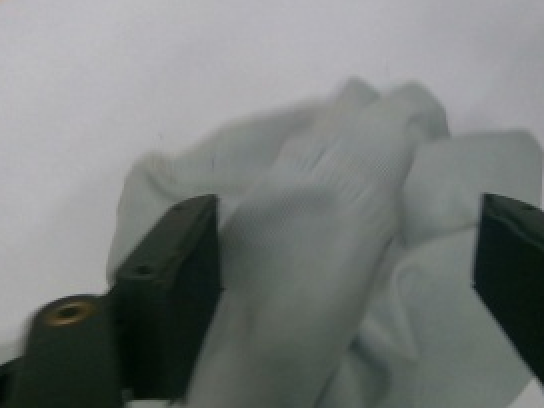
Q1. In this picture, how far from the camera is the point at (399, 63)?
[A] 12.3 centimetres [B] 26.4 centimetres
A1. B

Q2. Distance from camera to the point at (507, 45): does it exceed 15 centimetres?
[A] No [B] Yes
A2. B

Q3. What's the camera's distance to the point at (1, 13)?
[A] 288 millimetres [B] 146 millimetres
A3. A

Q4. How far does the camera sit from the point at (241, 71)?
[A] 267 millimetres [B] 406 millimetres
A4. A

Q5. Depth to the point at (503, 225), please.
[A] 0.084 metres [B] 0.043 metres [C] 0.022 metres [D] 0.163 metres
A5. A

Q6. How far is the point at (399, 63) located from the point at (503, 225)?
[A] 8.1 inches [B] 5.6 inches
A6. A

